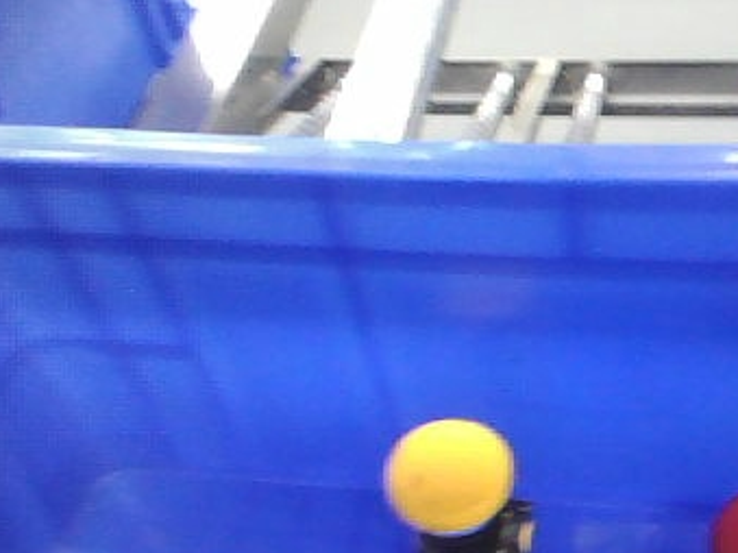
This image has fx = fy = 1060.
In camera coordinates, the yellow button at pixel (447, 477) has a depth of 30.5 cm.
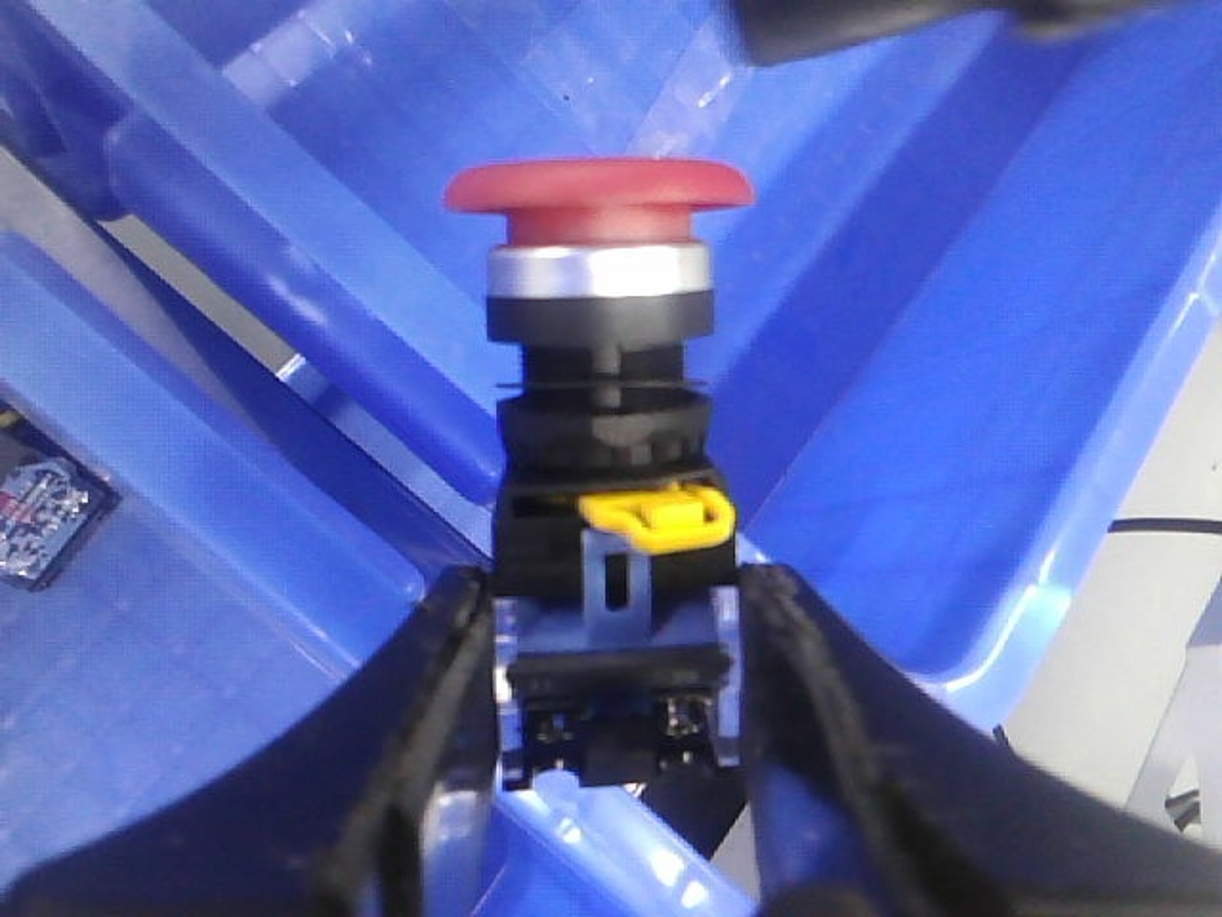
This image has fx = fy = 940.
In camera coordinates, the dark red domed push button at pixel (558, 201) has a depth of 10.7 cm.
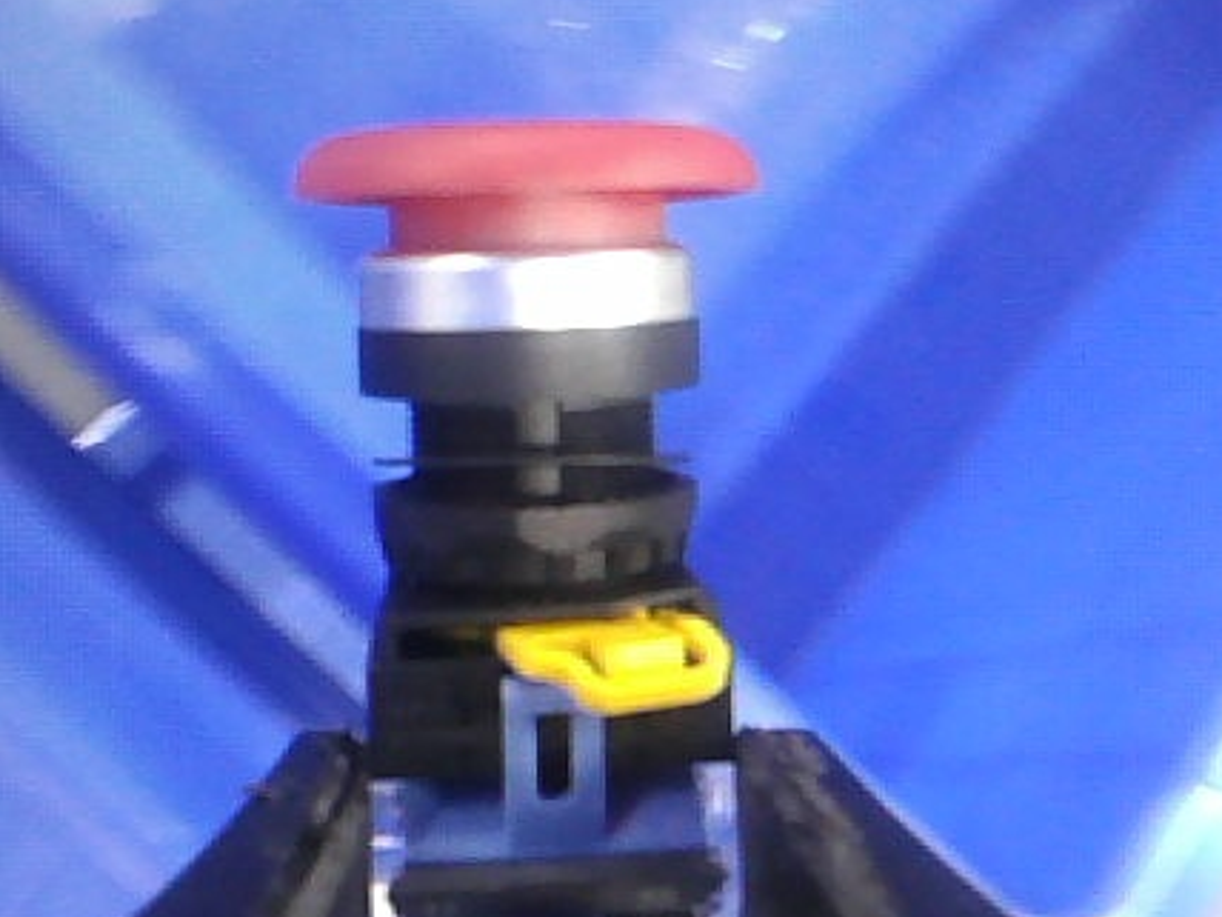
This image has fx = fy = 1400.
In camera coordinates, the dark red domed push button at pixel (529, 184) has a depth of 10.7 cm.
